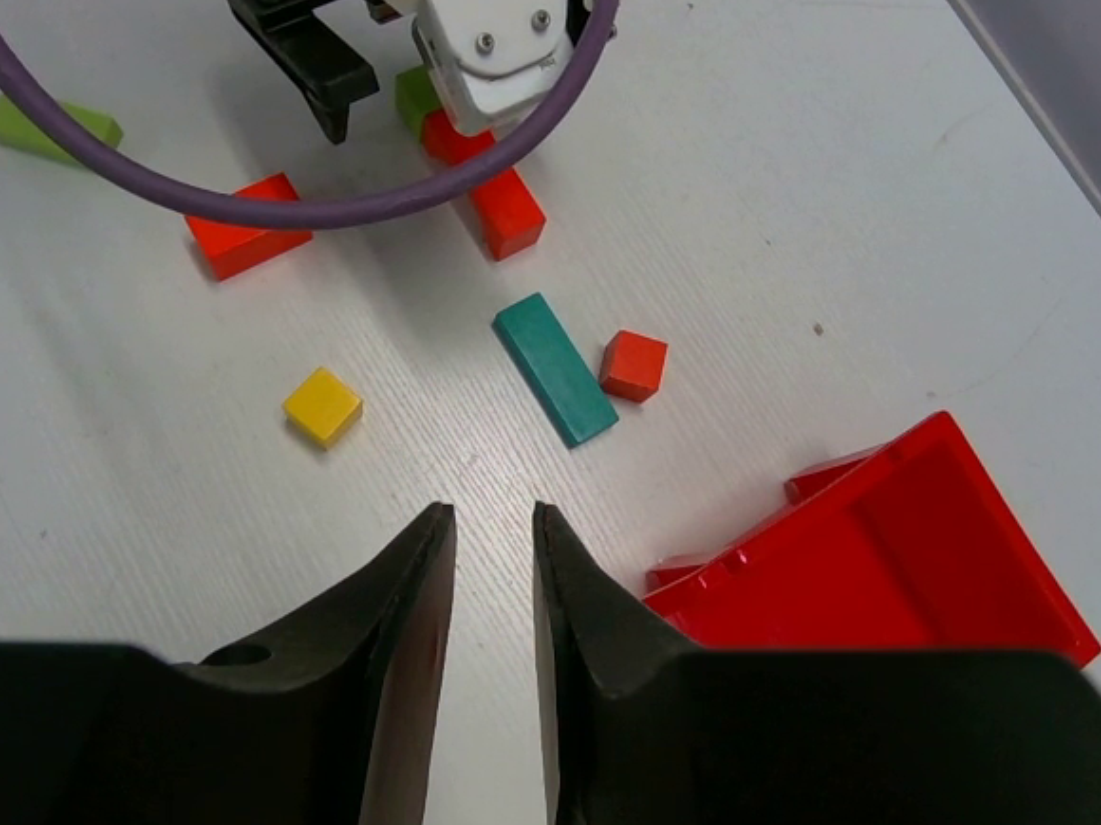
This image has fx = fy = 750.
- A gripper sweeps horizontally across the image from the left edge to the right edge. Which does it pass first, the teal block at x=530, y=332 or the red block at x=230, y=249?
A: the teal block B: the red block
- B
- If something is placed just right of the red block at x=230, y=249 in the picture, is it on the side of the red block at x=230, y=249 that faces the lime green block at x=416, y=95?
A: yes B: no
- A
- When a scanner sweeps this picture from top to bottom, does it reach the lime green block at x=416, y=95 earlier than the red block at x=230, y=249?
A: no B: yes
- B
